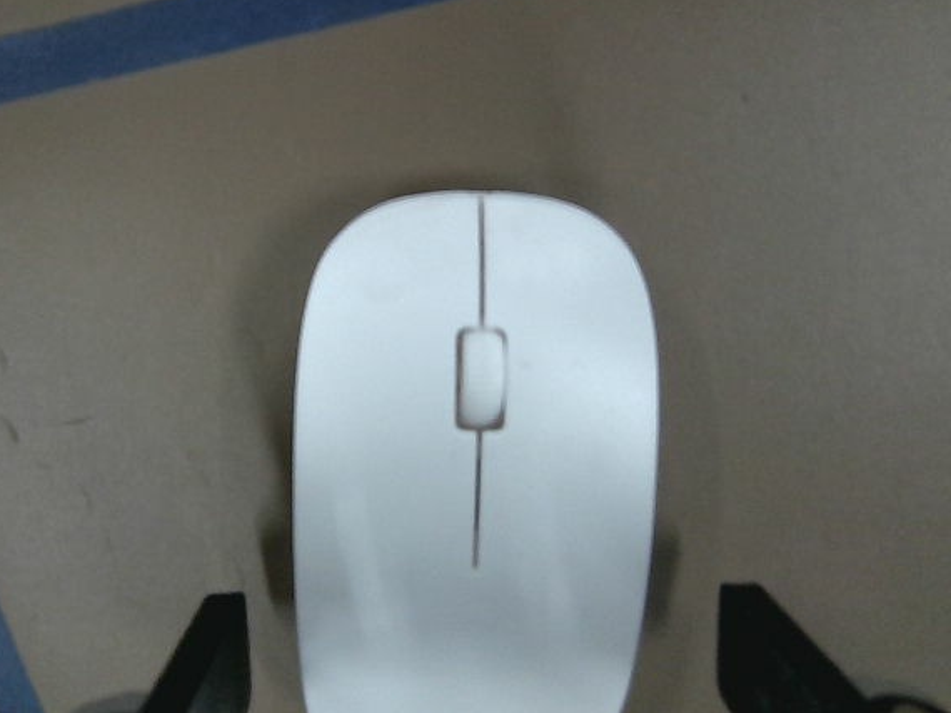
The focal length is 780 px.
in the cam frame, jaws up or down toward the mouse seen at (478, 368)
Up
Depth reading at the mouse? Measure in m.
Roughly 0.118 m
